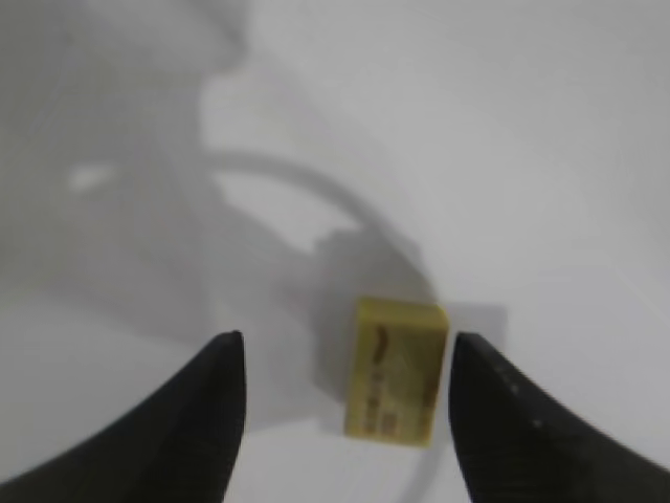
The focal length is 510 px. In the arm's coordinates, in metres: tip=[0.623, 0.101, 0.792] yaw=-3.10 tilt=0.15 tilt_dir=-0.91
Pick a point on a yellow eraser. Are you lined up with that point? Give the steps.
Yellow eraser: pixel (401, 340)
Spot straight below the gripper: (345, 368)
Error right in the picture ≈ 0.012 m
Error up in the picture ≈ 0.008 m
Picture right, in the arm's axes = (cos(yaw), sin(yaw)) = (cos(-3.10), sin(-3.10)) = (-0.999, -0.042)
Picture up, in the arm's axes = (-sin(yaw), cos(yaw)) = (0.042, -0.999)
Move = error right × picture right + error up × picture up = 0.012 × (-0.999, -0.042) + 0.008 × (0.042, -0.999) = (-0.012, -0.008) m
Target = tip + move = (0.623, 0.101) + (-0.012, -0.008) = (0.611, 0.093) m
Length of the move = √((-0.012)² + (-0.008)²) = 0.014 m
Lined up (within 0.02 m)? 0.014 < 0.02, so yes
